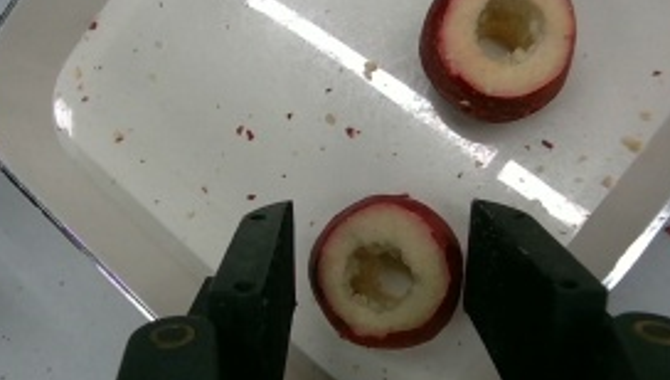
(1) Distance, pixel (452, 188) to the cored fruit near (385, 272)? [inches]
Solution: about 1.1 in
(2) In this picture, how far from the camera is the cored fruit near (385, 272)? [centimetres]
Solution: about 10.5 cm
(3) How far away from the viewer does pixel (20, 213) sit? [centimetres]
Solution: about 15.1 cm
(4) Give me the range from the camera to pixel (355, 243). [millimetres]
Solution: about 103 mm
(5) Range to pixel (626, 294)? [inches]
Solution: about 4.4 in
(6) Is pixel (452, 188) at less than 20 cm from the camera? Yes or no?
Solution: yes
